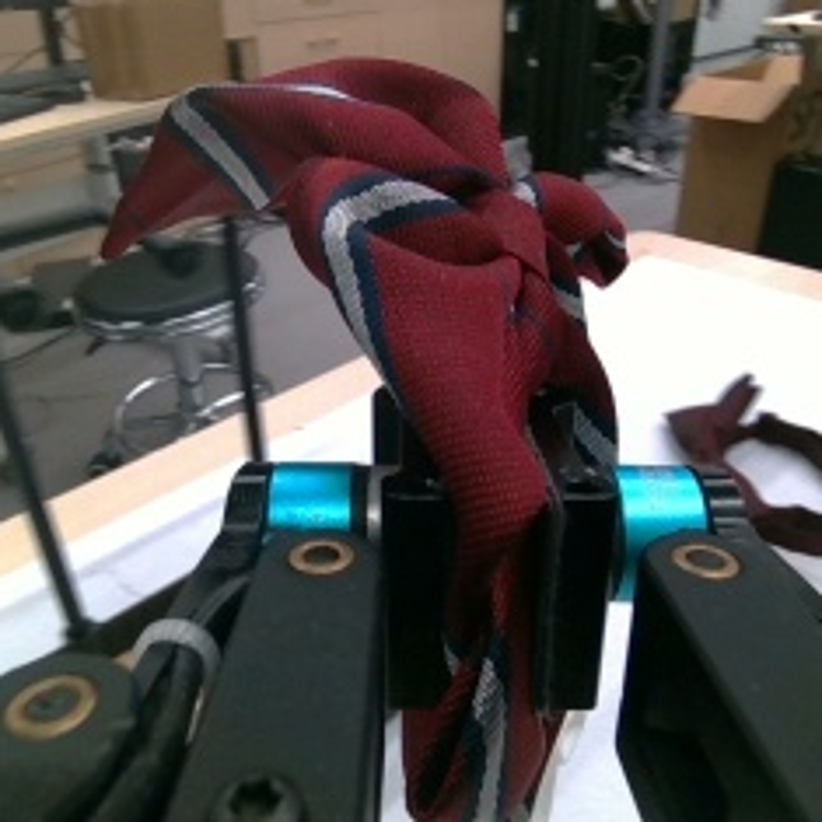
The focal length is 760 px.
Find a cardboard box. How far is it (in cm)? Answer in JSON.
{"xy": [152, 33], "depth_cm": 142.7}
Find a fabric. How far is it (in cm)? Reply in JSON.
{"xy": [708, 428], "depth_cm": 40.6}
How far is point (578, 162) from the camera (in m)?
1.473
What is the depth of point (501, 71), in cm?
348.4
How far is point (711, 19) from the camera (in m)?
3.501
